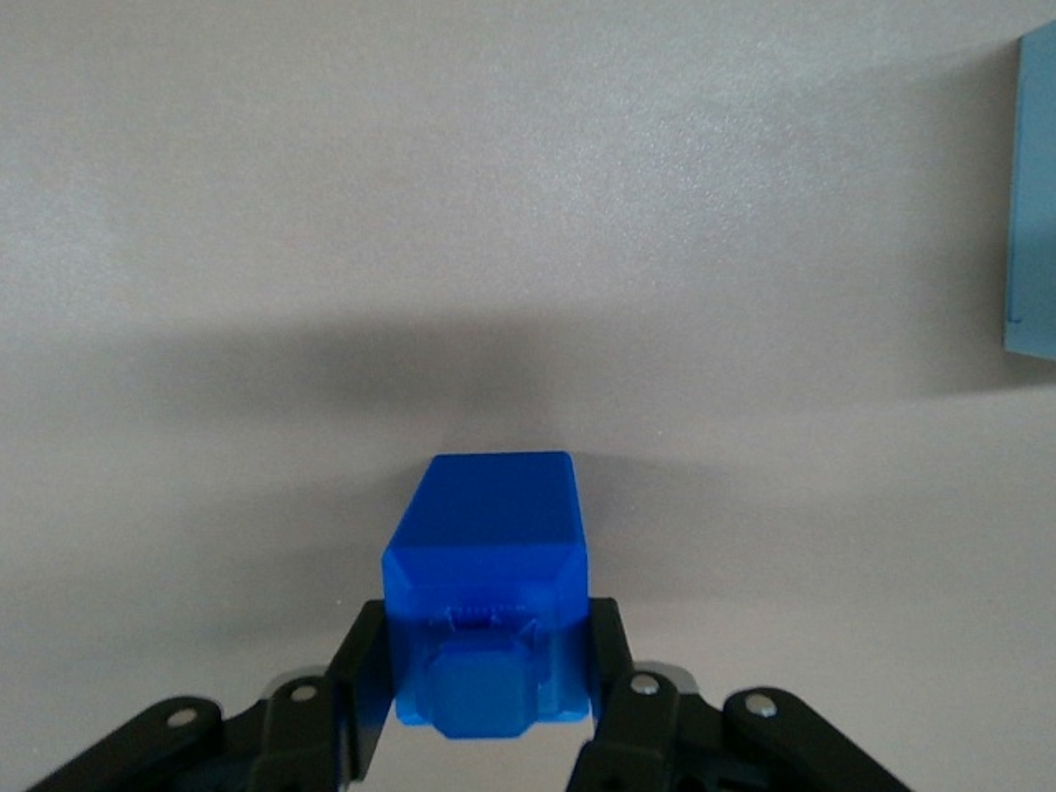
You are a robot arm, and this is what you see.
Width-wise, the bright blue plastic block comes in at 45 mm.
